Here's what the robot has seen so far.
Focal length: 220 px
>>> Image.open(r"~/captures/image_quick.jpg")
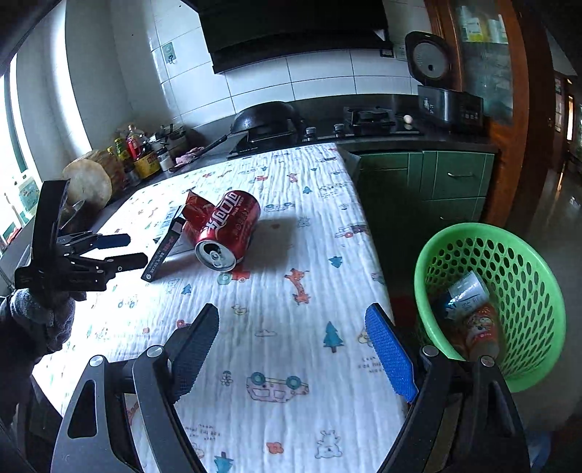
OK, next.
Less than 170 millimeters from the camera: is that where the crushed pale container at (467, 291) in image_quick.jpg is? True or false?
False.

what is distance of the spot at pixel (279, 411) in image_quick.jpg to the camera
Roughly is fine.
148 millimeters.

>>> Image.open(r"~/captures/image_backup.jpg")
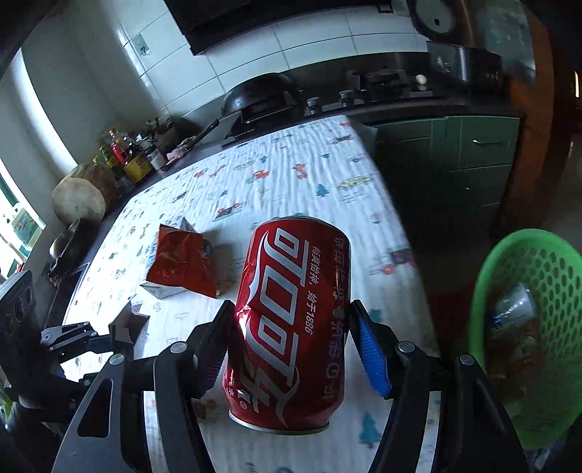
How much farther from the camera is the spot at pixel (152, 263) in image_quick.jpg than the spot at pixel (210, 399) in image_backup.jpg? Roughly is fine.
110 millimeters.

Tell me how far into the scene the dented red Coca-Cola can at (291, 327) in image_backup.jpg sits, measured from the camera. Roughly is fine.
92 millimeters.

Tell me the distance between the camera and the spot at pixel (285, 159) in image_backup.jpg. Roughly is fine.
399 millimeters.

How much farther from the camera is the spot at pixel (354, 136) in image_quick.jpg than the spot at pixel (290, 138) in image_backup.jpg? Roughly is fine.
236 millimeters.

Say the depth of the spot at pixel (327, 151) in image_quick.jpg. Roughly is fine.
557 millimeters.

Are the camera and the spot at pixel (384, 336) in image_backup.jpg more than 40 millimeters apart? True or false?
True.

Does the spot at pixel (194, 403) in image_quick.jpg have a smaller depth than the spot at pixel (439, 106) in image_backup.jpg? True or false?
True.

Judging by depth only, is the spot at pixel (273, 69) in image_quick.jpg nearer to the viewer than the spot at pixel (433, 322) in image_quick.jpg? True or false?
False.

